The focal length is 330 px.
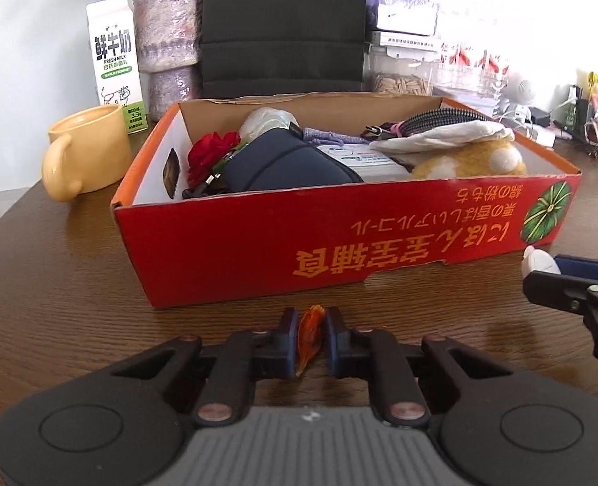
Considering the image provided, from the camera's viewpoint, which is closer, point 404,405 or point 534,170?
point 404,405

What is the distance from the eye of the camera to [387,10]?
37.7 cm

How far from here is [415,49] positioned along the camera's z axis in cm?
39.8

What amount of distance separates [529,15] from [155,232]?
794mm

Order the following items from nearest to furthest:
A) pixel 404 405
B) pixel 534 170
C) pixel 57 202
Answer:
pixel 404 405 < pixel 534 170 < pixel 57 202

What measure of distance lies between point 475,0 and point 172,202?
0.682 meters

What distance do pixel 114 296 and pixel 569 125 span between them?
2.920 feet

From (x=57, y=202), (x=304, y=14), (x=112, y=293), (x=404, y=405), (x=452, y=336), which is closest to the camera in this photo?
(x=404, y=405)

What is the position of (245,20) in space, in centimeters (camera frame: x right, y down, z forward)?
(-8.5, -33.7, 41.2)

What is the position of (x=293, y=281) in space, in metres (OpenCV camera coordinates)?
(-0.003, 0.022, 0.184)

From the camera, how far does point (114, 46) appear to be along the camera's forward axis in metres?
0.371

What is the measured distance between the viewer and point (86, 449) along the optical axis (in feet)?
0.135

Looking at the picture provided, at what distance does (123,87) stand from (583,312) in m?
0.582

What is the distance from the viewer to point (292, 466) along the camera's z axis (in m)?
0.045

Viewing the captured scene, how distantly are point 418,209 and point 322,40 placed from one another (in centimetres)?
38.8

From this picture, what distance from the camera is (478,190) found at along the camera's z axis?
0.555 feet

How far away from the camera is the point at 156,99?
1.587ft

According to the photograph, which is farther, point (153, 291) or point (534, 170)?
point (534, 170)

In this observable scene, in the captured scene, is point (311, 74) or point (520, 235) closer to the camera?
point (520, 235)

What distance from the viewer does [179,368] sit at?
7.7 cm

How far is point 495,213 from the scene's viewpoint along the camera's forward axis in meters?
0.186

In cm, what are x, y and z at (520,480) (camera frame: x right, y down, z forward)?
(3.5, 3.9, 3.3)

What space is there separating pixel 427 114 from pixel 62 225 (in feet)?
1.102
